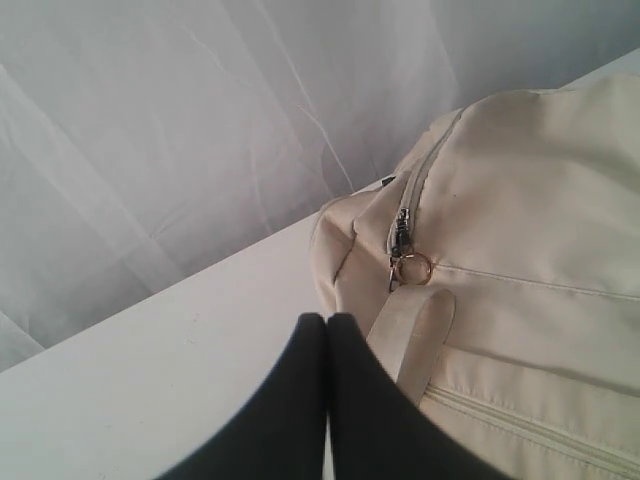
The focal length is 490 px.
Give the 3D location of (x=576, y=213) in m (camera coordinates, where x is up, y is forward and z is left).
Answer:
(0.003, 0.358, -0.186)

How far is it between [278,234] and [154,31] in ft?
0.99

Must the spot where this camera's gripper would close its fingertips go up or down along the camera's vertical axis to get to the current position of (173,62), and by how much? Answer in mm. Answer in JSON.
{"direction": "up", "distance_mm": 226}

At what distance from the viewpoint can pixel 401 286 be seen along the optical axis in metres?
0.37

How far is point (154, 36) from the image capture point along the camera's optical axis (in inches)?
23.55

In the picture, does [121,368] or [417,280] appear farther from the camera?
[121,368]

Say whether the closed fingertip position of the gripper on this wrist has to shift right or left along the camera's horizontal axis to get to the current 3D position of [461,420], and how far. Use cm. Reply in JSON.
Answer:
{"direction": "right", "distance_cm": 8.4}

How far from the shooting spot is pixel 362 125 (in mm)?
728

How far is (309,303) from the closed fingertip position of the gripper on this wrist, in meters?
0.44

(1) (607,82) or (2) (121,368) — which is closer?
(1) (607,82)

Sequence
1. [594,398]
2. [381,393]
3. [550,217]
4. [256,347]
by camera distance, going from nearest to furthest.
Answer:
[381,393] < [594,398] < [550,217] < [256,347]

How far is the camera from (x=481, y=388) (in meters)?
0.30

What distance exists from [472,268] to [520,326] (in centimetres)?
6.1

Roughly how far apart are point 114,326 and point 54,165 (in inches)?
8.95

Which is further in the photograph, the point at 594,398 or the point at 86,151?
the point at 86,151

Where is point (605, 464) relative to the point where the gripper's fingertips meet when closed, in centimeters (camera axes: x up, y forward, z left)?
(-9.1, 12.7, -14.1)

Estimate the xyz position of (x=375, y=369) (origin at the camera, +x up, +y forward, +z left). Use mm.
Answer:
(-27, 89, -10)

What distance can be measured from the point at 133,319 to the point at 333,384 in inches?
25.16

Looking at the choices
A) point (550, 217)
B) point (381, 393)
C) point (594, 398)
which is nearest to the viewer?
point (381, 393)

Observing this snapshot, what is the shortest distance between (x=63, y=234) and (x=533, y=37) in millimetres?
733

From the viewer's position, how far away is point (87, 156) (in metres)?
0.65

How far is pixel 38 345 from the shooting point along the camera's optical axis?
786mm

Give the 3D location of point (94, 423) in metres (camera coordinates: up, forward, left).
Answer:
(-0.221, 0.535, 0.241)

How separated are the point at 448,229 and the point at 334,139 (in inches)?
14.83

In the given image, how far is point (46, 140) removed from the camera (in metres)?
0.63

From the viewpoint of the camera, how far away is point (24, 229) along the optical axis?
2.242 ft

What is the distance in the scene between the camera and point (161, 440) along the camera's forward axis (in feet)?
1.57
